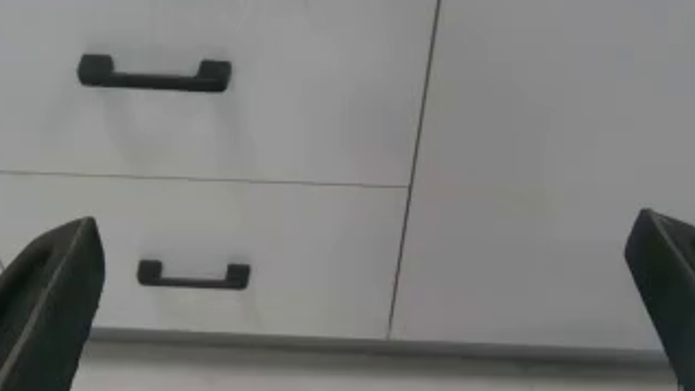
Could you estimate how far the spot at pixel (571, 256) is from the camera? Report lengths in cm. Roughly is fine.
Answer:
About 64 centimeters from the camera.
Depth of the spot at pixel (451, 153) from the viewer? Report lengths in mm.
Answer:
That's 558 millimeters.
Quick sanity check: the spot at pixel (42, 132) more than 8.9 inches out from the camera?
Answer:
Yes.
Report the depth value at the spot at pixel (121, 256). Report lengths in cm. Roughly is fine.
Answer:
The depth is 65 centimeters.
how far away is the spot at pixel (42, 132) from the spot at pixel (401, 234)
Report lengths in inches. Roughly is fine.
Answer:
Just about 12 inches.
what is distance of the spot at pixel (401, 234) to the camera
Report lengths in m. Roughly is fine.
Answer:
Roughly 0.62 meters from the viewpoint.
